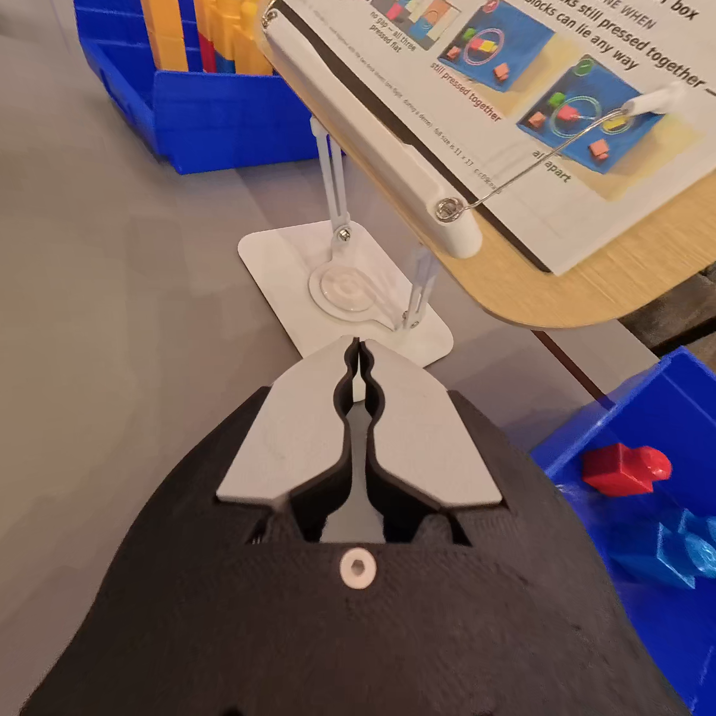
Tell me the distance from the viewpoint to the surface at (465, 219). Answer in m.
0.131 m
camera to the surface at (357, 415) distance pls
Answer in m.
0.264 m
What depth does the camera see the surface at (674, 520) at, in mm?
251 mm
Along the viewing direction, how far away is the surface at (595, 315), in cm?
12.4 cm
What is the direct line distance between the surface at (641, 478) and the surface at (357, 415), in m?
0.244 m
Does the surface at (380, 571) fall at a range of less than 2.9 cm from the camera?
No
